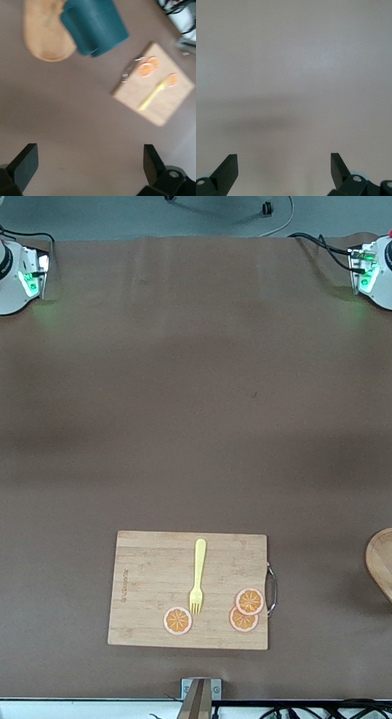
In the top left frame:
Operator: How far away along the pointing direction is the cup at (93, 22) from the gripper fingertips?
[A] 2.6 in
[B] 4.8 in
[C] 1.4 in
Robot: B
